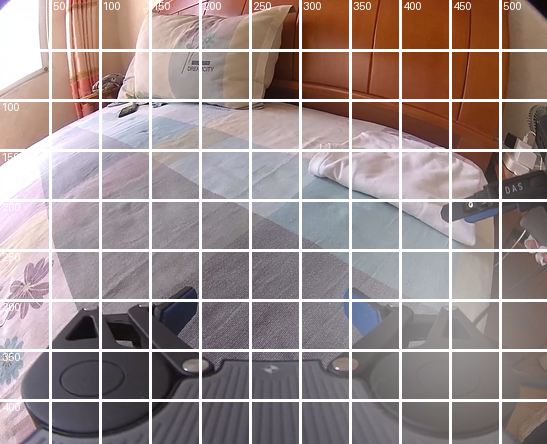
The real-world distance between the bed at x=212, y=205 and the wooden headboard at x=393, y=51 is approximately 59.2 cm.
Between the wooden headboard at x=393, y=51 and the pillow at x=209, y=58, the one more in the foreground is the wooden headboard.
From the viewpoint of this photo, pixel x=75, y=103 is 144.7 cm away.
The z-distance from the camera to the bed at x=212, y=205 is 32.8 cm.
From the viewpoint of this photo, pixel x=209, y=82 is 64.2 cm away.
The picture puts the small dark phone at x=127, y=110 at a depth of 85.4 cm.
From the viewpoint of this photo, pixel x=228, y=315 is 21.0 cm away.
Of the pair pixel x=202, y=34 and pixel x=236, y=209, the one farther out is pixel x=202, y=34.
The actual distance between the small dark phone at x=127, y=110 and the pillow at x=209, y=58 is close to 48.8 cm.
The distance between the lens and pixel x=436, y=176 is 33.0 cm.
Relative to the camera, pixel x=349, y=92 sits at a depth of 59.6 cm.
